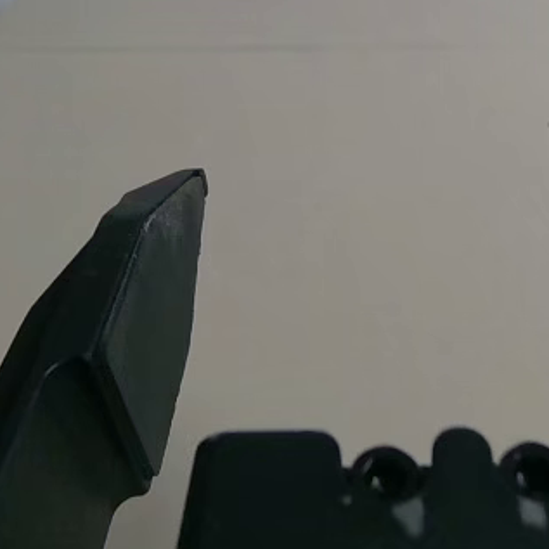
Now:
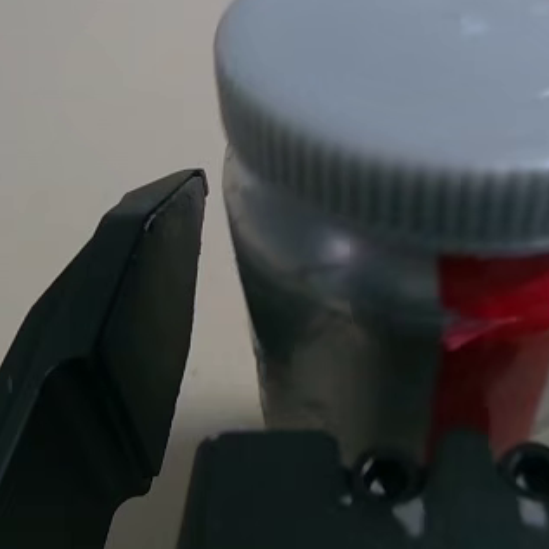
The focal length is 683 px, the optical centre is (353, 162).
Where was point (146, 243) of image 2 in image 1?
on the gripper
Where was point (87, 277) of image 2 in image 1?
on the gripper
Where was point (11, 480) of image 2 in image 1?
on the gripper
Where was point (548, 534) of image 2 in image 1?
on the gripper
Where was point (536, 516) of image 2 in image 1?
on the gripper
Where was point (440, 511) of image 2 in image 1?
on the gripper
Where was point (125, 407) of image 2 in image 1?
on the gripper
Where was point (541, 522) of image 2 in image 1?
on the gripper
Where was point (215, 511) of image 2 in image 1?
on the gripper
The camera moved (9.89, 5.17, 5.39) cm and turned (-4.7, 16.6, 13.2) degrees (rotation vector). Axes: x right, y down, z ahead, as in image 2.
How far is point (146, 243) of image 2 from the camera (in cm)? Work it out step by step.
In image 1: it moves with the camera, so can't triangulate
Depth by eye ≈ 9.9 cm
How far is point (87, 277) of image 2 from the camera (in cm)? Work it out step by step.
In image 1: it moves with the camera, so can't triangulate
Depth by eye ≈ 9.1 cm
